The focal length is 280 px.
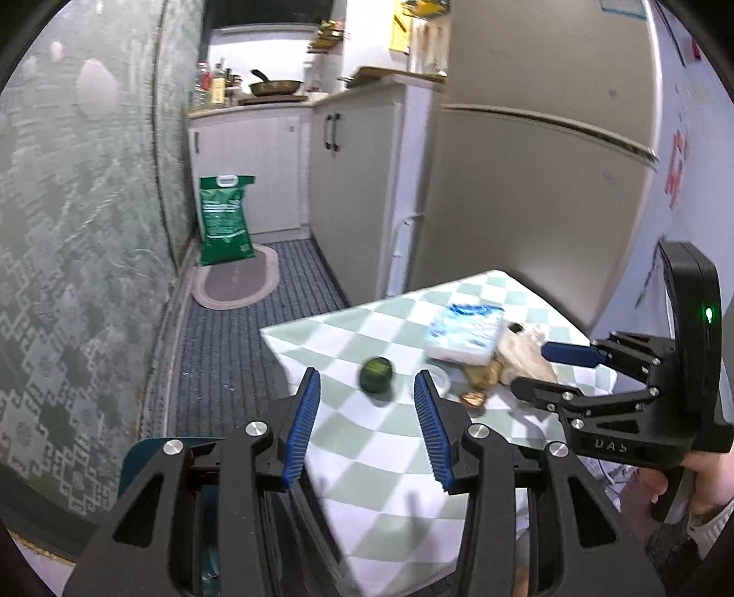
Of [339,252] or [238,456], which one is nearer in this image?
[238,456]

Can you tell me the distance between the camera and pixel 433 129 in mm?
490

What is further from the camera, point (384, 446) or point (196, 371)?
point (196, 371)

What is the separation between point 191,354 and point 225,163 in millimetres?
880

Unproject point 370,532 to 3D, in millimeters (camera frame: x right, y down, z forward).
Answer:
(3, 117, 110)

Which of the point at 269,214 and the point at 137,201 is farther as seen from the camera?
the point at 269,214

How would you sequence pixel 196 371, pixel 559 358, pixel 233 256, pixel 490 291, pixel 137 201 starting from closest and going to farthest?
pixel 559 358 < pixel 490 291 < pixel 137 201 < pixel 196 371 < pixel 233 256

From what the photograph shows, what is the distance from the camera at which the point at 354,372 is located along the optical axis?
0.213m

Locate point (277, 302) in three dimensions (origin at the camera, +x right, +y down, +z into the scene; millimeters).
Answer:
(-321, -6, 1010)

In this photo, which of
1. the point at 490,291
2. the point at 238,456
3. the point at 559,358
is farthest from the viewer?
the point at 490,291

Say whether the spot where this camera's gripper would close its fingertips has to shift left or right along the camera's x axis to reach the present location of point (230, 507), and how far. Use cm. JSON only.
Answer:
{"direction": "left", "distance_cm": 3.0}

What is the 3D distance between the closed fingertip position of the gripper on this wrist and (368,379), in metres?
0.068

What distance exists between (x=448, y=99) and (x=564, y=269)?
1.206 ft

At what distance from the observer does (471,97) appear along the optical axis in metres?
0.347

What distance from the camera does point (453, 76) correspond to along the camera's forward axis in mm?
367

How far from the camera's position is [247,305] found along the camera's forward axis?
3.221 ft

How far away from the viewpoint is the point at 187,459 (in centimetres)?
6.0

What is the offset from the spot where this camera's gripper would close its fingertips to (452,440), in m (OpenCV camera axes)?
(0.027, 0.007, -0.055)

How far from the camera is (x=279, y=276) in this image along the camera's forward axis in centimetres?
114.9

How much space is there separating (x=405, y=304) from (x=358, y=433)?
0.144 m

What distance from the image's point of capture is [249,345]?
824 millimetres

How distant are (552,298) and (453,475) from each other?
0.334 metres

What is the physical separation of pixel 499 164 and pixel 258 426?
426 millimetres

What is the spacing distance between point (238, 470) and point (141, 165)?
858 mm

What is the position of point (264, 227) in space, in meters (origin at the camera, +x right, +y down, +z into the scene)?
(-0.512, -0.397, 1.349)

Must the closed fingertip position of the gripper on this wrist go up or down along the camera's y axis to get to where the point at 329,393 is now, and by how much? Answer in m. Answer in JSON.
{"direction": "down", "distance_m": 0.025}

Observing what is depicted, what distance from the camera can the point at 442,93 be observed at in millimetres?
446
